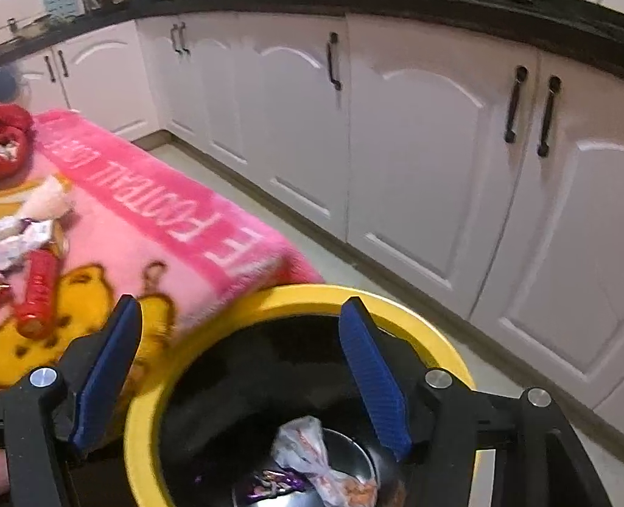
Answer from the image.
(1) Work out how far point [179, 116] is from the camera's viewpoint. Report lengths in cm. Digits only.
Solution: 147.8
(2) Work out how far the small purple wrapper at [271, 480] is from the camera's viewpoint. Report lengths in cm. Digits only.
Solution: 42.1
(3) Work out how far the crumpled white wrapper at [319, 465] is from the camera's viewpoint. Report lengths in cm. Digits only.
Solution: 41.4
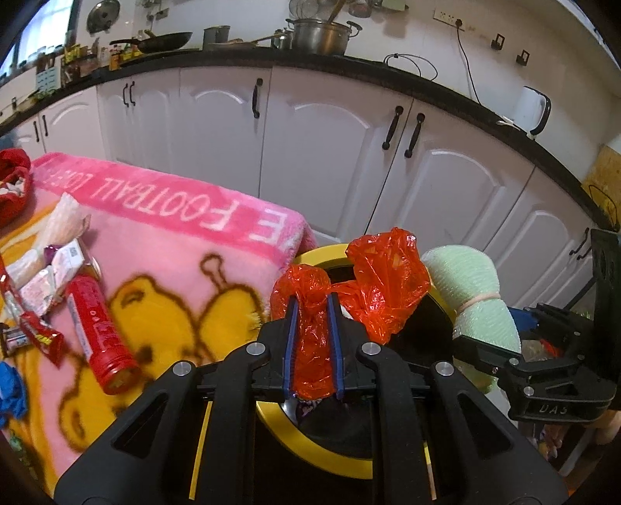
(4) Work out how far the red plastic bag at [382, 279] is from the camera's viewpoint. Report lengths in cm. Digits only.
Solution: 13.4
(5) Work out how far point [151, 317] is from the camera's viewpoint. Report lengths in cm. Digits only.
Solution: 14.1
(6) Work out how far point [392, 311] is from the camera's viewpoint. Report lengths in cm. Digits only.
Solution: 12.8
